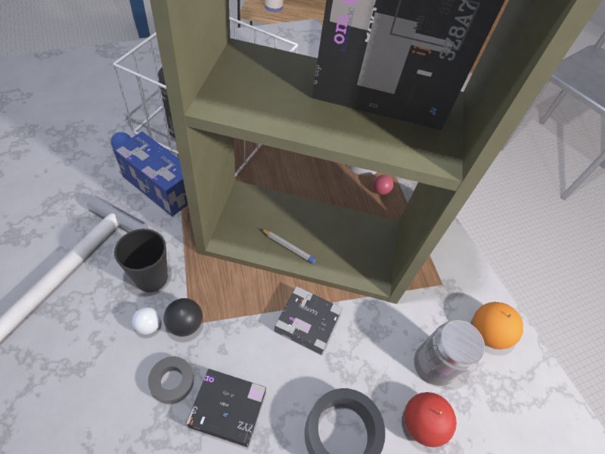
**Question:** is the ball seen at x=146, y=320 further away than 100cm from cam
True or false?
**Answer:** false

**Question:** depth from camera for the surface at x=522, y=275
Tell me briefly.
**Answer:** Roughly 178.5cm.

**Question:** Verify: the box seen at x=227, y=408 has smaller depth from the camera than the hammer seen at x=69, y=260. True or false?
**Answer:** true

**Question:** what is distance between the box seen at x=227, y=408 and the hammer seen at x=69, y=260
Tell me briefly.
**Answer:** Straight line: 34.3cm.

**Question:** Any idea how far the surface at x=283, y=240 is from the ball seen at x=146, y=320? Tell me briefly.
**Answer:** 25.2cm or so.

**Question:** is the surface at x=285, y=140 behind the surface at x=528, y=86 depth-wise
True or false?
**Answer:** true

